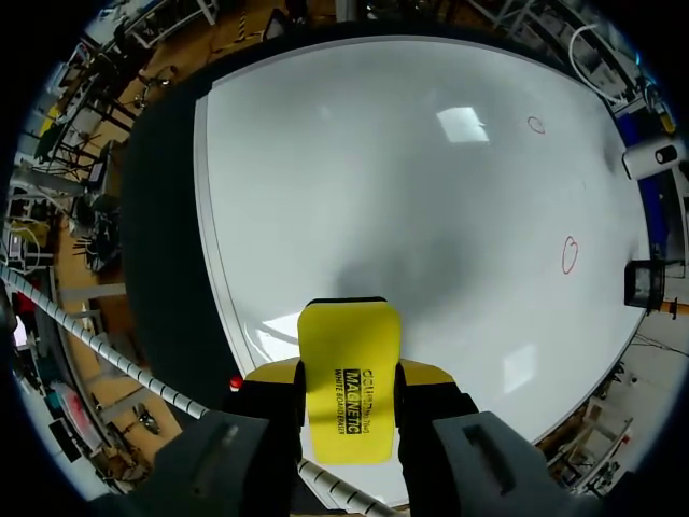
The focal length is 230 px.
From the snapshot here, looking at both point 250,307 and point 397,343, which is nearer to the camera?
point 397,343

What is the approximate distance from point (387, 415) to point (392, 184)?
0.510 ft

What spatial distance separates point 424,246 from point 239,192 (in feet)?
0.517

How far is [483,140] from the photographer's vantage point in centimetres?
16.7

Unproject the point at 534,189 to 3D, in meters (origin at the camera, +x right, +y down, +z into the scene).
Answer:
(0.189, -0.076, 0.166)

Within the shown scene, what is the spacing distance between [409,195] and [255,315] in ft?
0.508

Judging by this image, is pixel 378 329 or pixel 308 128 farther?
pixel 308 128

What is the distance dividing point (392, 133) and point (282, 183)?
10.2 cm

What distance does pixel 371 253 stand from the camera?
168mm

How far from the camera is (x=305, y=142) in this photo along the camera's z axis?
6.66 inches

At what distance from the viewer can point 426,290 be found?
167 mm

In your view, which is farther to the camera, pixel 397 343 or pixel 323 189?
pixel 323 189

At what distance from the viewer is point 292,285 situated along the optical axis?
0.168 meters

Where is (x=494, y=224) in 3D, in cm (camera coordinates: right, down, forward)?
(12.6, -3.4, 16.7)

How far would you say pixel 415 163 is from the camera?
16.8 centimetres

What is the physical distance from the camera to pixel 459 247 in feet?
0.548

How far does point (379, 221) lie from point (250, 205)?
10.5 centimetres

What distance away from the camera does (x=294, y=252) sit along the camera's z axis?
0.168 meters

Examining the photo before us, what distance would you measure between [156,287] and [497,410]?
0.383 m

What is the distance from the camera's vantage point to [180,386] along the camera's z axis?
0.560 ft

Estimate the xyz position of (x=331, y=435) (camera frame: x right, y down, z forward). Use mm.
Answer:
(-10, 86, 89)
